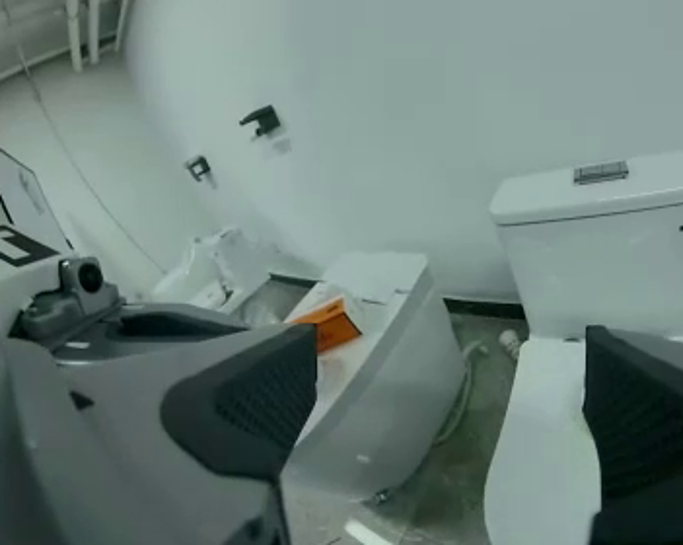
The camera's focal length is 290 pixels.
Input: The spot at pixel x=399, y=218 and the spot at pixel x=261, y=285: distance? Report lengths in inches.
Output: 37.1
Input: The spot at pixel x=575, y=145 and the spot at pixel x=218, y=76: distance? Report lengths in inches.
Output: 63.3
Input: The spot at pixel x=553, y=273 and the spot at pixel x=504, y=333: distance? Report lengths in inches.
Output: 25.9
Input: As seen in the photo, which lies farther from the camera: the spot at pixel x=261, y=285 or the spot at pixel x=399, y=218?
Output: spot at pixel x=261, y=285
